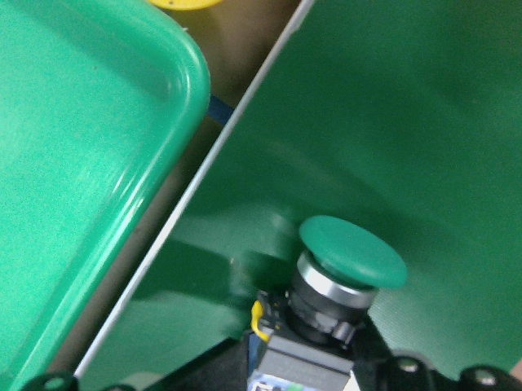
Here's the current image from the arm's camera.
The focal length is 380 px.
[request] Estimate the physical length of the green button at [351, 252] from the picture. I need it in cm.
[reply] 3.9 centimetres
